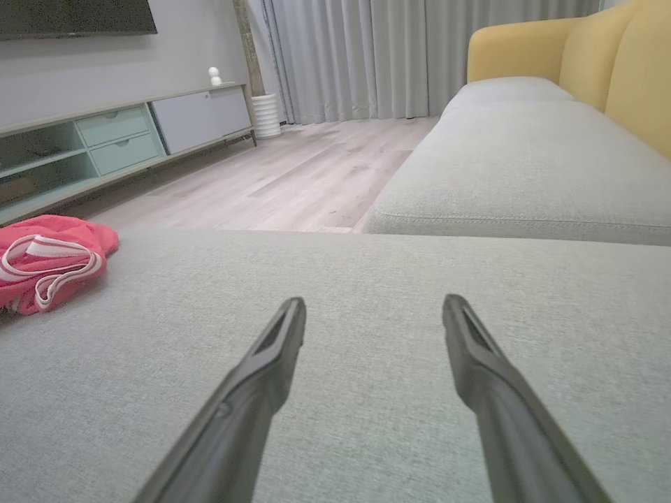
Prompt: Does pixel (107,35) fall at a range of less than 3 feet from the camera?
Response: Nope

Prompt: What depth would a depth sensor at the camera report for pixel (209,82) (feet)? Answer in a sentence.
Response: Seen from the camera, pixel (209,82) lies at a depth of 9.9 feet.

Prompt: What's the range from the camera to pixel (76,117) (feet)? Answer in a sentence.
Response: Relative to the camera, pixel (76,117) sits at a depth of 6.1 feet.

